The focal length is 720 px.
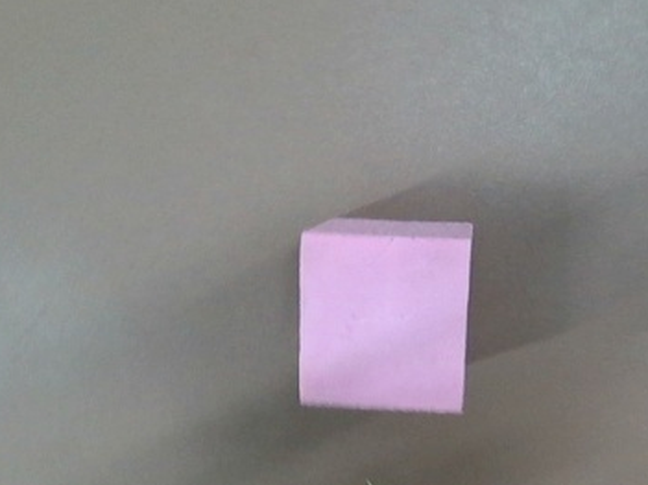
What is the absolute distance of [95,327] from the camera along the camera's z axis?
336 millimetres

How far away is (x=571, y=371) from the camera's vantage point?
293mm

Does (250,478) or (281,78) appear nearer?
(281,78)

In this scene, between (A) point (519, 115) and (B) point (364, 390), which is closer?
(B) point (364, 390)

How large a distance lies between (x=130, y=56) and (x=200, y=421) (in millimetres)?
160

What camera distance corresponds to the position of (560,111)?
28.1 centimetres

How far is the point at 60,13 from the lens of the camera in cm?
31.9

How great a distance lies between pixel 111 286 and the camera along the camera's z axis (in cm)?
33.1

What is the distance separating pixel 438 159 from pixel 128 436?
19.1cm

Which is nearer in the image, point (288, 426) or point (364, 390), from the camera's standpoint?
point (364, 390)

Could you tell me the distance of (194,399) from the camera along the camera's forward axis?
33.1cm

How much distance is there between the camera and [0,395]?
0.350 metres

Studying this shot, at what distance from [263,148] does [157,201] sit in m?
0.052

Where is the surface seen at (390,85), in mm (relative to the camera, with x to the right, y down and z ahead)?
(28, -63, 294)

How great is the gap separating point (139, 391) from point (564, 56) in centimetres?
23.5

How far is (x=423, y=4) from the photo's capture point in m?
0.287

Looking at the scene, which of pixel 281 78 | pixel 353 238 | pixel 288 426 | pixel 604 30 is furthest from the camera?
pixel 288 426

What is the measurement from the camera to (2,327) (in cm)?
34.5

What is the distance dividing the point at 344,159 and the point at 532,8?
0.095 meters

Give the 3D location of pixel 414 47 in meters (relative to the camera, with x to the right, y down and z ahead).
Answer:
(0.037, -0.078, 0.290)

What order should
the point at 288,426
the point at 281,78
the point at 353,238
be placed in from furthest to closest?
the point at 288,426
the point at 281,78
the point at 353,238

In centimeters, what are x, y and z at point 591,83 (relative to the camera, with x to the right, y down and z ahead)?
(10.6, -6.3, 27.7)

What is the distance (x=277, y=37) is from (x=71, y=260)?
134 millimetres
